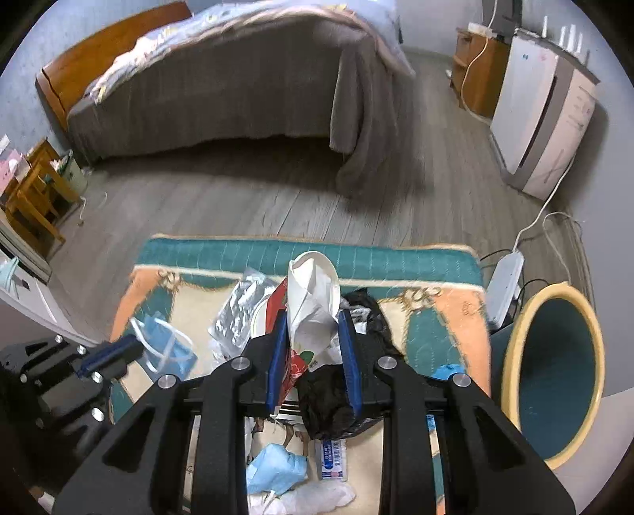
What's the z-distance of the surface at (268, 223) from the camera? around 64.3 cm
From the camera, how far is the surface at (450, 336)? around 23.0 cm
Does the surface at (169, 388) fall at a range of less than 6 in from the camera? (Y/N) Y
